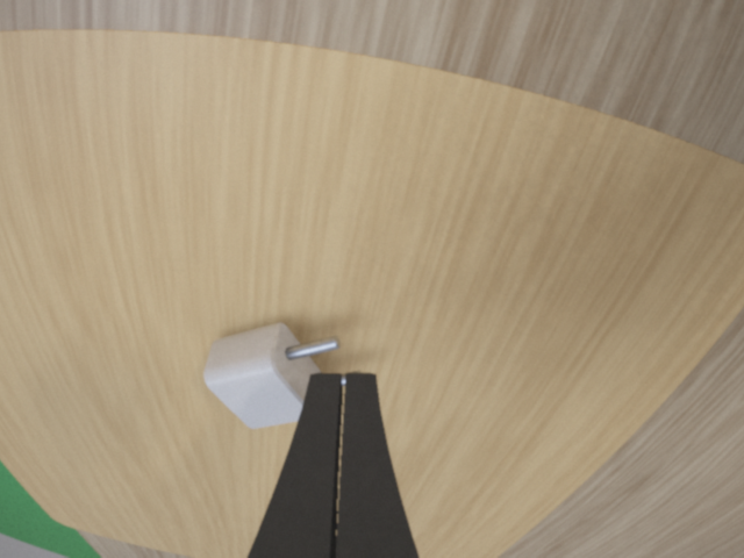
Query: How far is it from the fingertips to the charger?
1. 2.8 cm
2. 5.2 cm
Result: 2.
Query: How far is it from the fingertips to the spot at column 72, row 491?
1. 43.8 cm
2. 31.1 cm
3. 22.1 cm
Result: 2.
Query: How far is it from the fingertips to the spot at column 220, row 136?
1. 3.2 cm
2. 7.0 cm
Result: 2.
